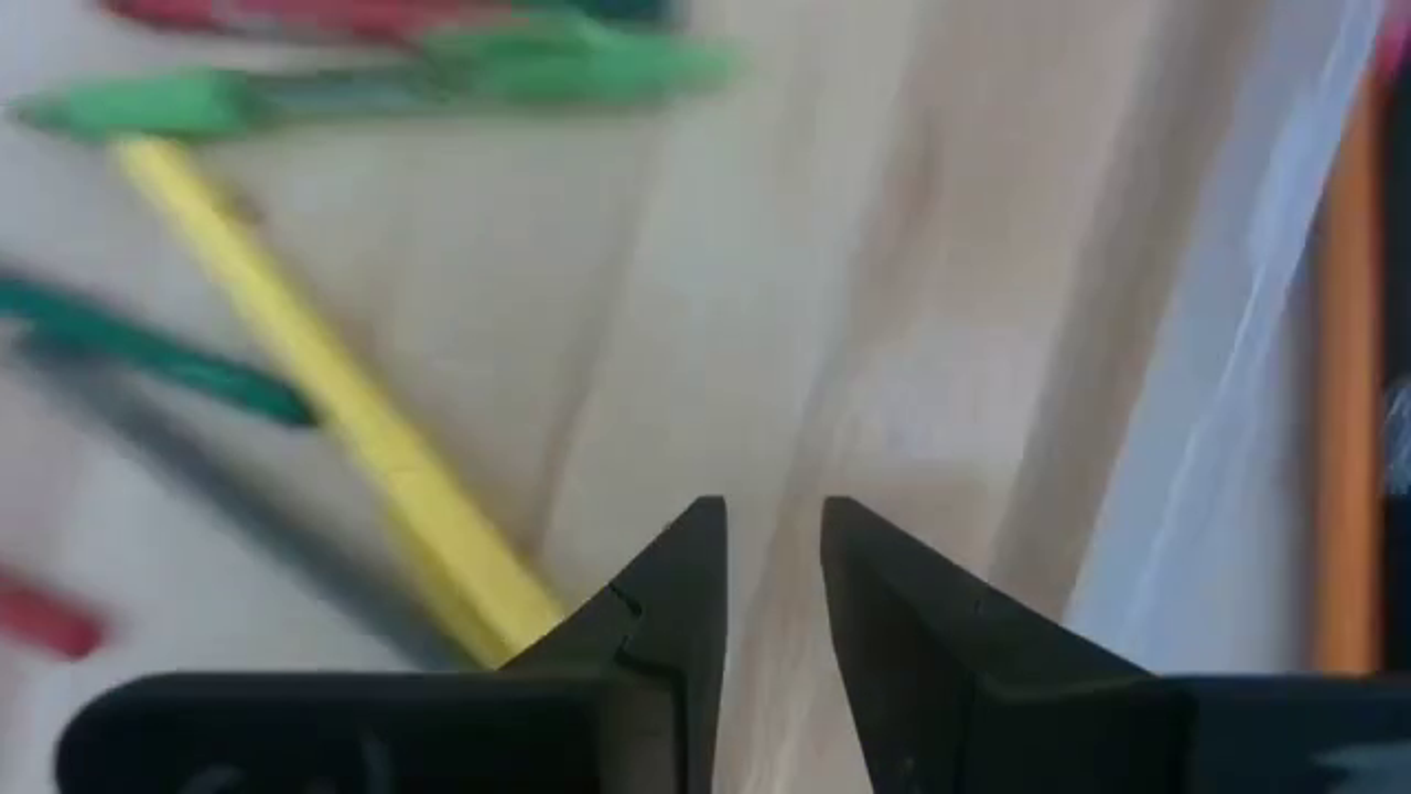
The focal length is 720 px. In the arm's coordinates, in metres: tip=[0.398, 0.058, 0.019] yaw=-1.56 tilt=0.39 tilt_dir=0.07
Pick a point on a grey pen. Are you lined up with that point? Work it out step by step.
Grey pen: pixel (60, 365)
Where the gripper would land: (765, 503)
Error right in the image: about -0.143 m
Error up in the image: about 0.027 m
Image right, in the arm's axes = (cos(yaw), sin(yaw)) = (cos(-1.56), sin(-1.56)) = (0.011, -1.000)
Image up, in the arm's axes = (-sin(yaw), cos(yaw)) = (1.000, 0.011)
Move = error right * image right + error up * image up = -0.143 * (0.011, -1.000) + 0.027 * (1.000, 0.011) = (0.025, 0.143) m
Target = tip + move = (0.398, 0.058) + (0.025, 0.143) = (0.423, 0.201) m
Length of the move = sqrt(0.025^2 + 0.143^2) = 0.145 m
Lined up (within 0.02 m)? 0.145 >= 0.02, so no
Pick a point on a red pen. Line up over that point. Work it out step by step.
Red pen: pixel (47, 620)
Where the gripper would land: (765, 503)
Error right in the image: about -0.143 m
Error up in the image: about -0.024 m
Image right, in the arm's axes = (cos(yaw), sin(yaw)) = (cos(-1.56), sin(-1.56)) = (0.011, -1.000)
Image up, in the arm's axes = (-sin(yaw), cos(yaw)) = (1.000, 0.011)
Move = error right * image right + error up * image up = -0.143 * (0.011, -1.000) + (-0.024) * (1.000, 0.011) = (-0.026, 0.143) m
Target = tip + move = (0.398, 0.058) + (-0.026, 0.143) = (0.372, 0.201) m
Length of the move = sqrt((-0.026)^2 + 0.143^2) = 0.145 m
Lined up already (within 0.02 m)? 0.145 >= 0.02, so no
